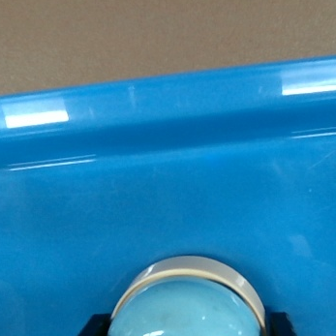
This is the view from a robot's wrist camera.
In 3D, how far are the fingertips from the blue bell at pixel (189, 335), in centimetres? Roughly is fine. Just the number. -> 5
